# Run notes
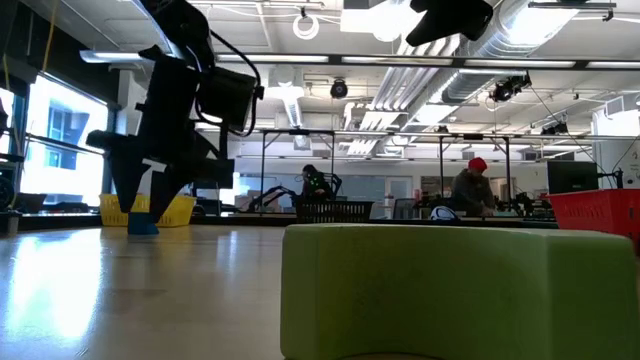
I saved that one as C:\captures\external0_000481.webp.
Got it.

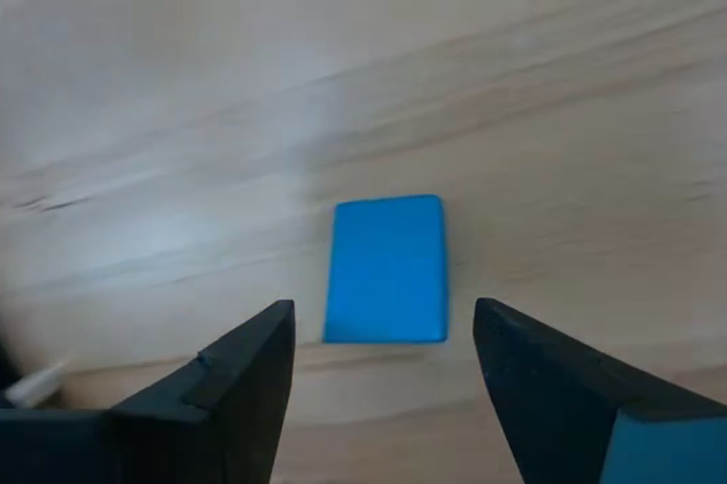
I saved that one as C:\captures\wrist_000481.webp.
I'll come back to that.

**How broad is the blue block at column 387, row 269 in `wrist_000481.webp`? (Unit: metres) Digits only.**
0.031

